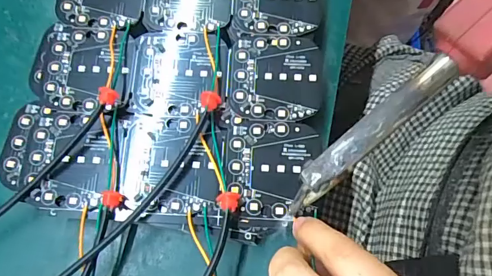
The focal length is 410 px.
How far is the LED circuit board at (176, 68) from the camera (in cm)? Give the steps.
Opposite edges: (171, 31), (171, 115)
True size ~ 4.9 cm
Size in the image = 115 - 31 = 84 px
Distance = focal length * true size / size in the image = 410 * 4.9 / 84 = 23.9 cm
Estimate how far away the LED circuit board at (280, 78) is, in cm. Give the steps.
Opposite edges: (227, 82), (322, 82)
True size ~ 5.4 cm
Size in the image = 322 - 227 = 95 px
Distance = focal length * true size / size in the image = 410 * 5.4 / 95 = 23.3 cm
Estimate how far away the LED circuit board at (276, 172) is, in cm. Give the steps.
Opposite edges: (257, 120), (257, 244)
True size ~ 6.6 cm
Size in the image = 244 - 120 = 124 px
Distance = focal length * true size / size in the image = 410 * 6.6 / 124 = 21.8 cm
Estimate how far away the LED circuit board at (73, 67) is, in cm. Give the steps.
Opposite edges: (70, 25), (70, 110)
True size ~ 4.9 cm
Size in the image = 110 - 25 = 85 px
Distance = focal length * true size / size in the image = 410 * 4.9 / 85 = 23.6 cm
